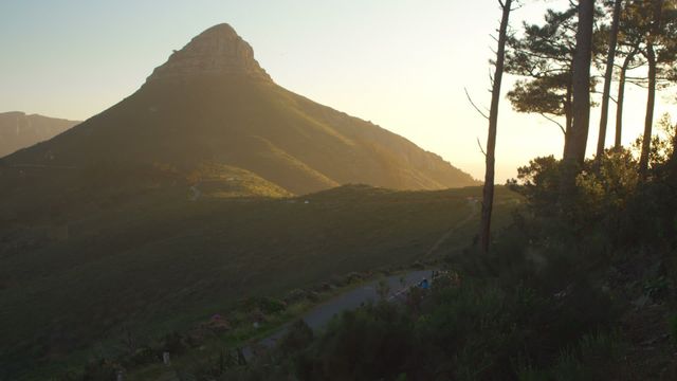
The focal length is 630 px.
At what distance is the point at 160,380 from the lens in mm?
12375

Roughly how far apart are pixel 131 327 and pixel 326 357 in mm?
30811

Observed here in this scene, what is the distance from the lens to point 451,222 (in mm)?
48125

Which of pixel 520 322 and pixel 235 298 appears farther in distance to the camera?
pixel 235 298

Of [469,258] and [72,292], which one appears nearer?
[469,258]

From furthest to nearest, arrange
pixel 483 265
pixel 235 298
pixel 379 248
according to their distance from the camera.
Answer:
pixel 379 248 > pixel 235 298 > pixel 483 265

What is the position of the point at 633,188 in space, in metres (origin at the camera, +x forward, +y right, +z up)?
(10.96, 5.16, 0.03)

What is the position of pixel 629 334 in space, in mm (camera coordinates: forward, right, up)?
(5816, 2709, -1342)

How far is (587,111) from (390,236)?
34543mm

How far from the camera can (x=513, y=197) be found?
56.3 m

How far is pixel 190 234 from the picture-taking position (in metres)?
59.2

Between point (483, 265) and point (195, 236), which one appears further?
point (195, 236)

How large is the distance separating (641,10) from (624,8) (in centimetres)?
76

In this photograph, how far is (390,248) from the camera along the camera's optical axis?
140 ft

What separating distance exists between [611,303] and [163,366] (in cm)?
1033

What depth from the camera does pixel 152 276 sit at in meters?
46.8

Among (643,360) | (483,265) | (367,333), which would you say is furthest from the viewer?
(483,265)

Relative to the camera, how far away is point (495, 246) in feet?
34.0

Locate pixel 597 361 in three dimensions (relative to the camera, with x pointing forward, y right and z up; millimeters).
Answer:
(5000, 2067, -1365)

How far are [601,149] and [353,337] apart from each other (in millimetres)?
16731

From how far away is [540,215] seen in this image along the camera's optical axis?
531 inches

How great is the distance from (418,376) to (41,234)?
82.2 m

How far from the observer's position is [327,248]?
48.6 metres
